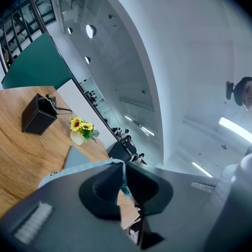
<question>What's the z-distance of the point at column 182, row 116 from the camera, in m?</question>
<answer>2.45</answer>
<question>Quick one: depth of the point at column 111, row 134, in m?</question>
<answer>1.14</answer>
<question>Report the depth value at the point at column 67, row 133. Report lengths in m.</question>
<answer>0.41</answer>
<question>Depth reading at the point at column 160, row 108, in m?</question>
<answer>1.68</answer>
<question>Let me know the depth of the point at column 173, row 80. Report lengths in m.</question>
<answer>1.52</answer>
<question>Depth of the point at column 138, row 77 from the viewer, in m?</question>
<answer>2.81</answer>
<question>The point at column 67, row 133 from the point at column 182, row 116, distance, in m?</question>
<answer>3.32</answer>
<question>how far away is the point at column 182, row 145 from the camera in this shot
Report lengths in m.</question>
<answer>3.46</answer>
